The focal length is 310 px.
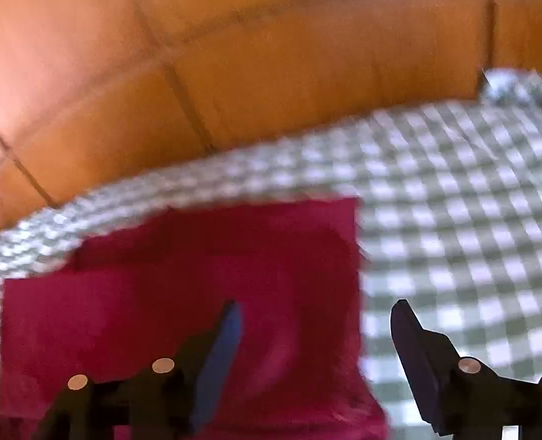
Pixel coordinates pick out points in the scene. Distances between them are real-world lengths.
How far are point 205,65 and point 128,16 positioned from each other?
121mm

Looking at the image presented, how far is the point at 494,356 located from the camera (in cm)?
13.7

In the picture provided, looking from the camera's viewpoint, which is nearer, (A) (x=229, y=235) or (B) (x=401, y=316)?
(B) (x=401, y=316)

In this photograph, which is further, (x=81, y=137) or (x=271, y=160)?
(x=81, y=137)

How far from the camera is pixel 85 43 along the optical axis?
29.9 cm

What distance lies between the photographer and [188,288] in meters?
0.214

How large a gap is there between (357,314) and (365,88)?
285 mm

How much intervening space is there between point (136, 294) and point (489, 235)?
27.3cm

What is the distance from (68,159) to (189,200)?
0.302 meters

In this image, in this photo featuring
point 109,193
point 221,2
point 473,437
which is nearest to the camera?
point 473,437

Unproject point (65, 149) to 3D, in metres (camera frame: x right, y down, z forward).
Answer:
(-0.348, -0.117, 0.426)

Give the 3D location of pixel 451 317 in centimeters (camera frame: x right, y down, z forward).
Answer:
(11.2, 6.2, 16.4)

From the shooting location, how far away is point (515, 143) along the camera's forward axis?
0.221 m

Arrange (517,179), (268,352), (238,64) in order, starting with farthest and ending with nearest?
(238,64)
(517,179)
(268,352)

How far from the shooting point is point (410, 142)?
26.6 cm

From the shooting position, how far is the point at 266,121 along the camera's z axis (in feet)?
1.278

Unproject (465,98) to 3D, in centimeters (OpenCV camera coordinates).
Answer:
(25.1, -16.7, 33.1)

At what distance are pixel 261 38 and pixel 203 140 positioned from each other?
165 millimetres

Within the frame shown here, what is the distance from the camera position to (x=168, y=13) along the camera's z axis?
283 mm

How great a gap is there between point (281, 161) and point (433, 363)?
0.262m

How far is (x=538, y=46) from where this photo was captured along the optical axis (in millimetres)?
245

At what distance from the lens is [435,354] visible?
0.245 feet
